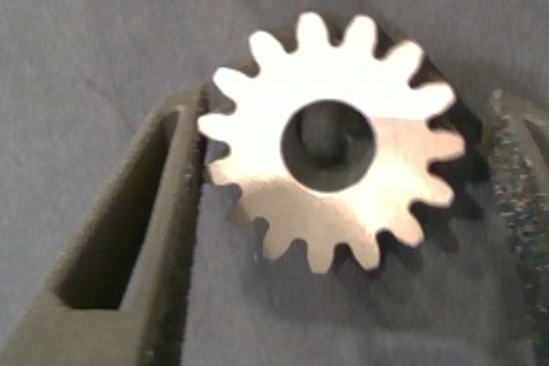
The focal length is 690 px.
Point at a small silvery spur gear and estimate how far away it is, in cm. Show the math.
Position in the image: (335, 200)
Endpoints: (253, 37), (415, 244)
Span in the image = √((415 - 253)² + (244 - 37)²) = 263 px
Real span ≈ 4.3 cm
Distance = focal length × real span / span in the image = 690 × 4.3 / 263 = 11.3 cm
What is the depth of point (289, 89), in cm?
11.3
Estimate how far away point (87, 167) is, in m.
0.139
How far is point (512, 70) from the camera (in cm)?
12.7
